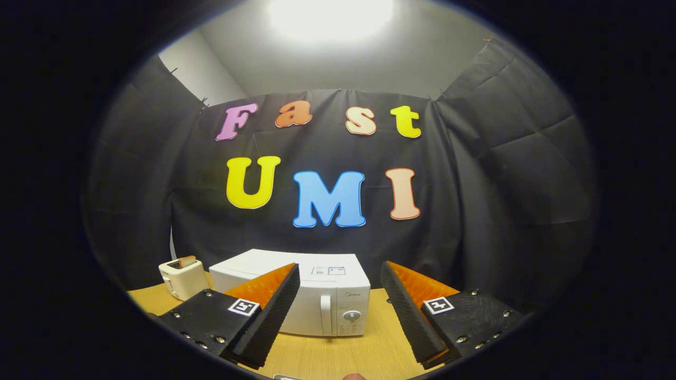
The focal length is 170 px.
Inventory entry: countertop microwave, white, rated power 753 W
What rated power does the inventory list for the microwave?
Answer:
The inventory lists the microwave's rated power as 753 W.
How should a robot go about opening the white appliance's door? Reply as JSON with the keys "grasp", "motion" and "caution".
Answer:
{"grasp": "close the jaws gently around the upright door handle", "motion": "pull outward and follow the door's swing", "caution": "avoid yanking, so the appliance does not slide on the table"}
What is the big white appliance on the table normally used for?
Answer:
Heating or cooking food
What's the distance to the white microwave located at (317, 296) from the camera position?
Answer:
300 mm
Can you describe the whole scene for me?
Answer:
A two-fingered gripper with orange and black jaws reaches over a light wooden table holding white and cream kitchen appliances. Behind the table hangs a black cloth backdrop decorated with large colourful letters. A bright light shines from the ceiling above.
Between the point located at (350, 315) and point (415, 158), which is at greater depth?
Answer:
Point (415, 158)
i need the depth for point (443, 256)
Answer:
685 mm
